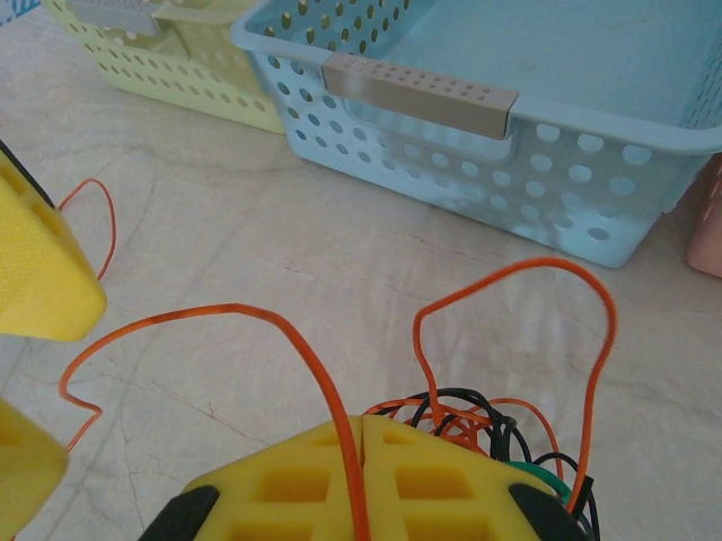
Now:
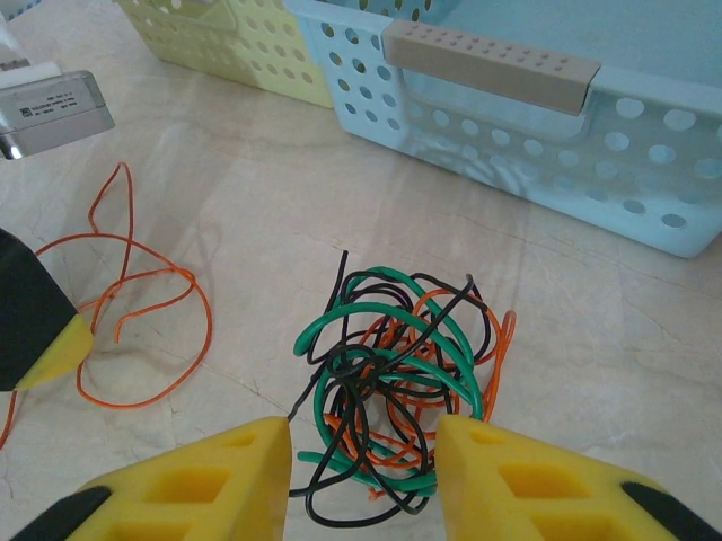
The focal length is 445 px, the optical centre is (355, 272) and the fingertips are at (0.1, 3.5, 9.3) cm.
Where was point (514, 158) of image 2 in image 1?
[454, 179]
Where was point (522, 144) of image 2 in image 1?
[460, 166]
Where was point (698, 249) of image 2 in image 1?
[623, 260]
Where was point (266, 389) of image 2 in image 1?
[221, 411]
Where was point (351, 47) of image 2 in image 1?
[297, 78]
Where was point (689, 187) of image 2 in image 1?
[607, 203]
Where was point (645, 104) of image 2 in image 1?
[560, 129]
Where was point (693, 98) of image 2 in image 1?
[598, 124]
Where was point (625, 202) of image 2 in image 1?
[555, 218]
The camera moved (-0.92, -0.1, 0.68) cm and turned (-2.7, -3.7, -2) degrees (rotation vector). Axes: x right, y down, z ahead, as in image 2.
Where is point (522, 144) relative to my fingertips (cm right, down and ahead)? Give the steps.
Same point in image 1: (460, 166)
Lens distortion: small, but the parallax is too slight for a reliable depth
Depth by eye: about 18.4 cm
Right of the camera = (x - centre x) * depth / focal length = (522 - 355) * 18.4 / 445 = 6.9 cm
Down from the camera = (y - centre y) * depth / focal length = (144 - 272) * 18.4 / 445 = -5.3 cm
Offset = (right, down, depth) - fingertips = (6.9, -5.3, 18.4) - (0.1, 3.5, 9.3) = (6.8, -8.8, 9.1) cm
Is that point where the fingertips would close? no
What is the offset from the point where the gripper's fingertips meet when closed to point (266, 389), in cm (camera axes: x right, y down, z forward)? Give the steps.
Same point in image 1: (221, 411)
Lens distortion: small
Corrected for the turn = (221, 411) rotated by (2.7, 3.7, 2) degrees = (249, 382)
Parallax in x = 249 - 266 = -17 px
Pixels from centre = 249 - 355 = -106 px
Depth = (focal length * move right - pixels from centre * move ahead) / parallax = (445 * (-0.92) - (-106) * 0.68) / (-17) = (-409.4 - (-72.08)) / (-17) = -337.32 / (-17) = 19.8 cm
Right of the camera = (x - centre x) * depth / focal length = (266 - 355) * 19.8 / 445 = -4.0 cm
Down from the camera = (y - centre y) * depth / focal length = (389 - 272) * 19.8 / 445 = 5.2 cm
Offset = (right, down, depth) - fingertips = (-4.0, 5.2, 19.8) - (0.1, 3.5, 9.3) = (-4.1, 1.7, 10.5) cm
Is that point where the fingertips would close? no
